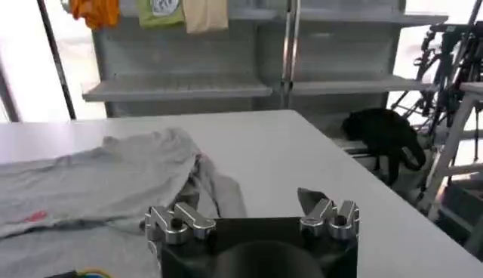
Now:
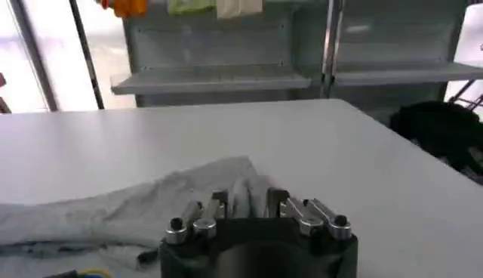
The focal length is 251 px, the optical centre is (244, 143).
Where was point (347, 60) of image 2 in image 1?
[303, 70]
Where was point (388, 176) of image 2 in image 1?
[317, 169]
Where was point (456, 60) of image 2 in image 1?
[394, 73]
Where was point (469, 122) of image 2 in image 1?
[403, 125]
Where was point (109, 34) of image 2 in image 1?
[76, 40]
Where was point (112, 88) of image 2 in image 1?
[83, 94]
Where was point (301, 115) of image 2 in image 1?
[259, 123]
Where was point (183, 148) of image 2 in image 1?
[162, 152]
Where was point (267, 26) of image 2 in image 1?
[232, 38]
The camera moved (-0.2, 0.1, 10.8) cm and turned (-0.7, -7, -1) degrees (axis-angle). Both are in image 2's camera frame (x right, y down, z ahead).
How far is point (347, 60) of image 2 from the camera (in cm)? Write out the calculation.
In image 1: (303, 70)
Lens distortion: small
With the camera's turn undone = (303, 70) rotated by (0.7, 7, 1) degrees = (338, 65)
Disparity in x = 338 - 347 = -9 px, too small to triangulate
Depth: about 150.2 cm
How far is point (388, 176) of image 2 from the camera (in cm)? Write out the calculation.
In image 1: (317, 169)
Lens distortion: small
With the camera's turn undone = (317, 169) rotated by (0.7, 7, 1) degrees = (351, 169)
Disparity in x = 351 - 388 = -37 px
Pixels from centre = 351 - 244 = 107 px
Depth = (focal length * move right - pixels from centre * move ahead) / disparity = (251 * (-0.2) - 107 * 10.8) / (-37) = (-50.2 - 1155.6) / (-37) = -1205.8 / (-37) = 32.6 cm
